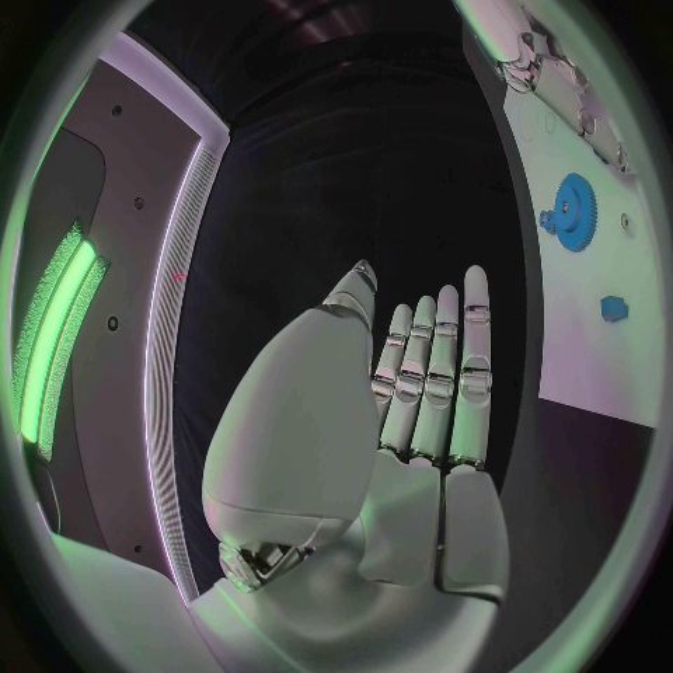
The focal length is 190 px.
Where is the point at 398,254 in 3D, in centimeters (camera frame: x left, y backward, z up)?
(-19.1, -56.7, 21.0)

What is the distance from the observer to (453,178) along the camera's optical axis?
50.6 centimetres

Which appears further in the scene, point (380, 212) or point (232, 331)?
point (232, 331)

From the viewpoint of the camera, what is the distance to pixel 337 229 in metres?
0.651

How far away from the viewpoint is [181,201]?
0.923 m

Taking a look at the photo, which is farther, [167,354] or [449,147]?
[167,354]

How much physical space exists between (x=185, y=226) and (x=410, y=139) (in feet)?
4.552

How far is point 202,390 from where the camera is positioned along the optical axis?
0.894 metres

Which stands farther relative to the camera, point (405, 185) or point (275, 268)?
point (275, 268)

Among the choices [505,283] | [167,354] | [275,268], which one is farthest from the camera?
[167,354]

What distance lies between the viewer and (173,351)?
1015 millimetres

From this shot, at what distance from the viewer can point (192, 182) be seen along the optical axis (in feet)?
3.102

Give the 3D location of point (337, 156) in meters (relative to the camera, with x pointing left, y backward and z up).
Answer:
(0.006, -0.676, 0.618)

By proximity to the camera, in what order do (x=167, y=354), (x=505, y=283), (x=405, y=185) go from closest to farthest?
(x=505, y=283)
(x=405, y=185)
(x=167, y=354)

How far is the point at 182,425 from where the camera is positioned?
976 millimetres

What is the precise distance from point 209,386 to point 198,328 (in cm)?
28.5

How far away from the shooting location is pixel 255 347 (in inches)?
29.75

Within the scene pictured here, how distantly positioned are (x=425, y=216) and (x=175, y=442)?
1775 mm

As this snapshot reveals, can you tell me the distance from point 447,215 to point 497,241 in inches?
6.84

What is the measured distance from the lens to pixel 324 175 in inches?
27.15

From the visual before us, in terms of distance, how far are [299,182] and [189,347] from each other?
0.972 metres

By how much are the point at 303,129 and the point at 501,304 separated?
42.35 inches

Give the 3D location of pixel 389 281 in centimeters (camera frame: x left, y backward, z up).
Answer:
(-15.7, -57.4, 14.0)
